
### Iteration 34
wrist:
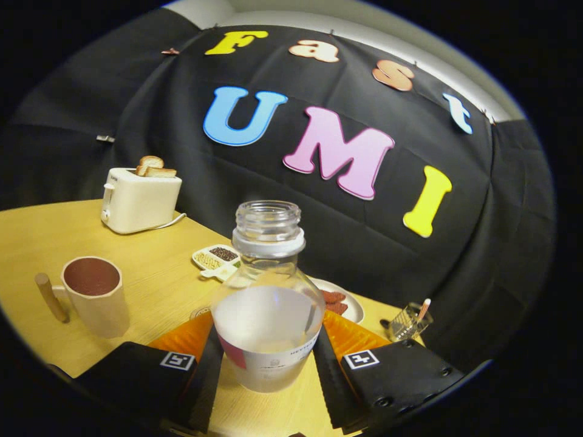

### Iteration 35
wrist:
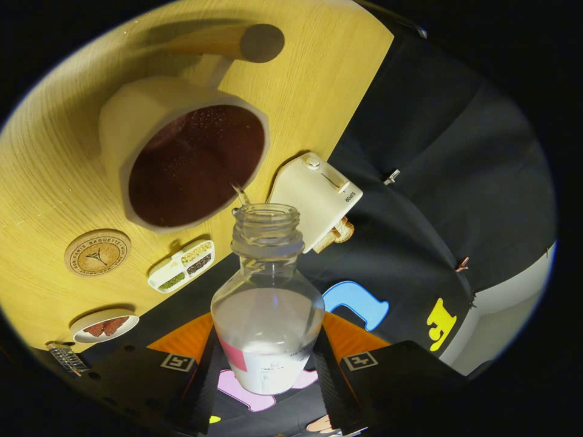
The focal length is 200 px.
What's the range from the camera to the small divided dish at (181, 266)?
About 33.1 cm

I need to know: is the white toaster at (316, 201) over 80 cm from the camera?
No

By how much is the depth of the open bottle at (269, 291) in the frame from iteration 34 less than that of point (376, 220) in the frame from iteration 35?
79.6 cm

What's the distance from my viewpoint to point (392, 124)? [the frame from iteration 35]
About 72.6 cm

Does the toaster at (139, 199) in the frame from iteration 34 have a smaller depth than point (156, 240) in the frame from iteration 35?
No

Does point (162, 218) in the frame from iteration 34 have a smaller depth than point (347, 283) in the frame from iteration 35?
Yes

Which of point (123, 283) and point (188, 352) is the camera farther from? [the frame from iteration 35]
Point (123, 283)

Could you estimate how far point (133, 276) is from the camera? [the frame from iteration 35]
About 25.1 cm

